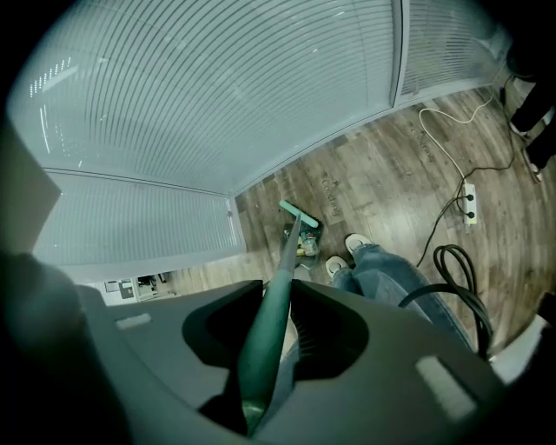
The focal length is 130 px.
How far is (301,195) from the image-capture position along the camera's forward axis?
2.485 feet

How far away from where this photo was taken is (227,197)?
100.9 cm

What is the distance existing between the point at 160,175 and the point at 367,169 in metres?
1.087

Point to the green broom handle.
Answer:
(268, 335)

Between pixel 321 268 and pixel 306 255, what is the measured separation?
114 millimetres

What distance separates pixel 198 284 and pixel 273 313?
1824 mm

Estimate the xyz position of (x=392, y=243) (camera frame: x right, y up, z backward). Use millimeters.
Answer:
(547, -121, -508)

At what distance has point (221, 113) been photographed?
0.389 m

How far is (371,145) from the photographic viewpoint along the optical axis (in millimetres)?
559

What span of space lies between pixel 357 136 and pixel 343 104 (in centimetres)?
20.2

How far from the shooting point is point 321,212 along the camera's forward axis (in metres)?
0.699

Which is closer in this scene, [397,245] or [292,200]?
[397,245]

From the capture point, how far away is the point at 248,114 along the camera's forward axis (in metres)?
0.431

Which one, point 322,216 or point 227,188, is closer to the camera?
point 322,216

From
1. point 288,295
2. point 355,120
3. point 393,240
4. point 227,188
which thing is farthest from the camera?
point 227,188

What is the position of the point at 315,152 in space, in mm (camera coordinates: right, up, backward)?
(224, 394, -718)

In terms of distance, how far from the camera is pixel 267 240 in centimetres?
87.4

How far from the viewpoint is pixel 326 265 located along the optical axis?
2.176 feet
